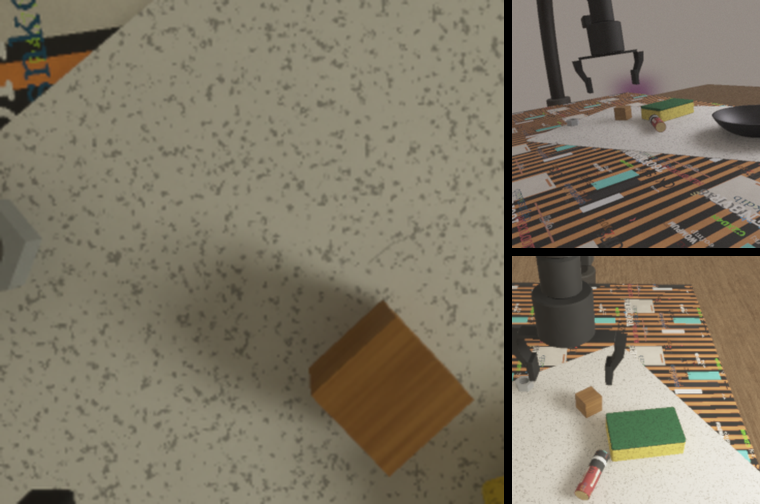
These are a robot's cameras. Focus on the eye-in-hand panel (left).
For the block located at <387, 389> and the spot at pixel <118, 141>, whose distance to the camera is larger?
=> spot at pixel <118, 141>
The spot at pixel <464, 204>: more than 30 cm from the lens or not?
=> no
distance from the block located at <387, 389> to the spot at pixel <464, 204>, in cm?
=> 6.3
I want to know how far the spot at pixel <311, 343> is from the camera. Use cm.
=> 22.2
